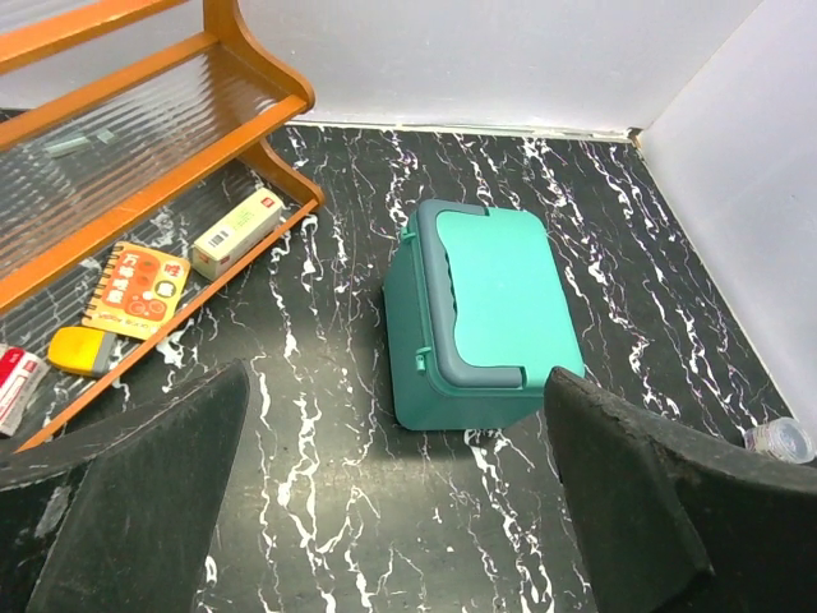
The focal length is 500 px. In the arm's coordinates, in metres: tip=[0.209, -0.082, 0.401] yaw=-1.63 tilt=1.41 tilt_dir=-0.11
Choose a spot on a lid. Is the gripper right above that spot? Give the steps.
Lid: pixel (498, 305)
Going straight down, the gripper lands at: (272, 527)
Offset right in the picture ≈ 0.174 m
Offset up in the picture ≈ 0.188 m
Picture right, in the arm's axes = (cos(yaw), sin(yaw)) = (cos(-1.63), sin(-1.63)) = (-0.059, -0.998)
Picture up, in the arm's axes = (-sin(yaw), cos(yaw)) = (0.998, -0.059)
Move = offset right × picture right + offset up × picture up = 0.174 × (-0.059, -0.998) + 0.188 × (0.998, -0.059) = (0.177, -0.185) m
New position = tip + move = (0.209, -0.082) + (0.177, -0.185) = (0.386, -0.267) m
Length of the move = √(0.177² + (-0.185)²) = 0.256 m
Lined up (within 0.02 m)? 0.256 ≥ 0.02, so no
